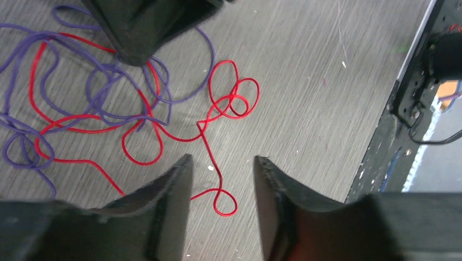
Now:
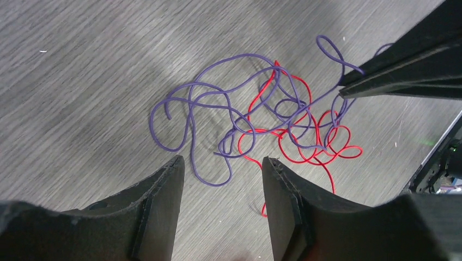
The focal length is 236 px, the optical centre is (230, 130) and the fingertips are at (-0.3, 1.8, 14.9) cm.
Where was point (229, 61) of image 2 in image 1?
out of view
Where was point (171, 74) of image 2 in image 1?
out of view
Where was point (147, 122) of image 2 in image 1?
out of view
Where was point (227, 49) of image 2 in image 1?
out of view
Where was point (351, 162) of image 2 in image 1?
[280, 105]
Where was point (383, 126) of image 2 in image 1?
[313, 46]
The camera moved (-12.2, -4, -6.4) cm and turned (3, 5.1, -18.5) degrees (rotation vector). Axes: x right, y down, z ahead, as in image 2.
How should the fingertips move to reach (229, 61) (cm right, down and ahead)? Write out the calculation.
In image 1: out of view, so can't triangulate
Depth by eye ≈ 18.7 cm
Right of the camera = (x − centre x) × depth ÷ focal length = (229 − 230) × 18.7 ÷ 236 = -0.1 cm
Down from the camera = (y − centre y) × depth ÷ focal length = (61 − 130) × 18.7 ÷ 236 = -5.5 cm
Offset = (right, down, depth) − fingertips = (-0.1, -5.5, 18.7) − (-0.3, 1.8, 14.9) = (0.2, -7.3, 3.8) cm
Between the fingers? no
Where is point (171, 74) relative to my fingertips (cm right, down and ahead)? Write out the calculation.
In image 1: out of view, so can't triangulate
Depth by eye ≈ 16.9 cm
Right of the camera = (x − centre x) × depth ÷ focal length = (171 − 230) × 16.9 ÷ 236 = -4.2 cm
Down from the camera = (y − centre y) × depth ÷ focal length = (74 − 130) × 16.9 ÷ 236 = -4.0 cm
Offset = (right, down, depth) − fingertips = (-4.2, -4.0, 16.9) − (-0.3, 1.8, 14.9) = (-3.9, -5.8, 2.0) cm
Between the fingers? no
